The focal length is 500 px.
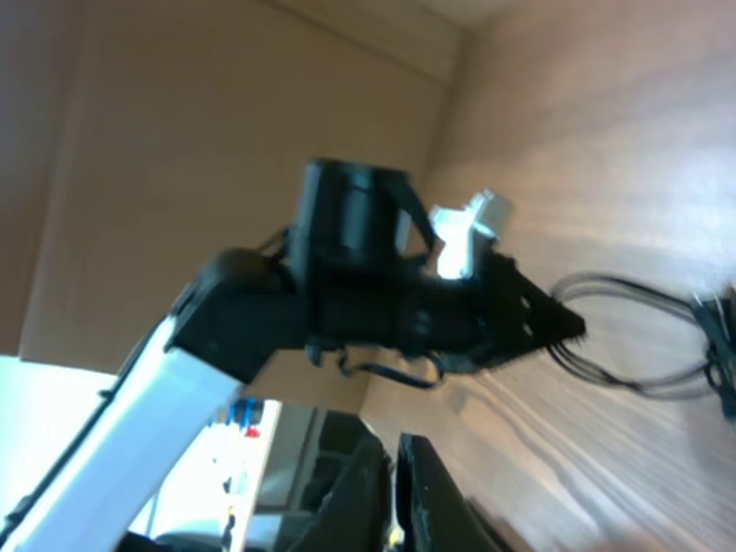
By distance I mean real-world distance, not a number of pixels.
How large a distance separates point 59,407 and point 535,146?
85.09 inches

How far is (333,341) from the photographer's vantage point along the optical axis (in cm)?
32.6

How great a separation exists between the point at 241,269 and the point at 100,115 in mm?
659

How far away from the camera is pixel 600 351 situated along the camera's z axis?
0.492m

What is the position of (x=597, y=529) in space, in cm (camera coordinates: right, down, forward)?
(21.5, 23.8, 45.1)

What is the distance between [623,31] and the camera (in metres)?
0.558

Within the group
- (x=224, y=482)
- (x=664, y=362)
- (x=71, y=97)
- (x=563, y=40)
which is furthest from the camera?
(x=224, y=482)

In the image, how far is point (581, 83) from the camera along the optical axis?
1.985 feet

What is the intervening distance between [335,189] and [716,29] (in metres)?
0.415

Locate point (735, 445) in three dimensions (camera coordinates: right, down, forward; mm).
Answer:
(278, 128, 357)

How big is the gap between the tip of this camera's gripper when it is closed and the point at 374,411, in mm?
883

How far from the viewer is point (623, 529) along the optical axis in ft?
1.399

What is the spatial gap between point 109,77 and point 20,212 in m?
0.250

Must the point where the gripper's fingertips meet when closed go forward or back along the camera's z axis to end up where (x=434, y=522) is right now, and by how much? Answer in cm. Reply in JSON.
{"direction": "back", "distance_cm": 3.4}

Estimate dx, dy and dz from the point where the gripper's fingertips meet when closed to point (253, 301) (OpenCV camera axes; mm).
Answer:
(-71, -20, 198)

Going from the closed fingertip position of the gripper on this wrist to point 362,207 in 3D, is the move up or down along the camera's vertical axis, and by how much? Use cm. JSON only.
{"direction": "up", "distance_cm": 7.8}

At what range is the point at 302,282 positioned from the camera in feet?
1.021

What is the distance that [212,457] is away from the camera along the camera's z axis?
91.60 inches

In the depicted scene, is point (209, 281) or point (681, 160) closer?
point (209, 281)

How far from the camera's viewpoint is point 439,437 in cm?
72.9

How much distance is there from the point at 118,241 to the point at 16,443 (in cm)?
172.8

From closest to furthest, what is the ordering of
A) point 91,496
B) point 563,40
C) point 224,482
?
point 91,496 < point 563,40 < point 224,482

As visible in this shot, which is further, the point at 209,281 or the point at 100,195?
the point at 100,195

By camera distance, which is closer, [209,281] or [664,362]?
[209,281]

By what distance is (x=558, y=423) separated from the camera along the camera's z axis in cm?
52.1

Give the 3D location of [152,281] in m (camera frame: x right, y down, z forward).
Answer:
(-0.365, 0.009, 0.867)

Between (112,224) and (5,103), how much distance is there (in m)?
0.222
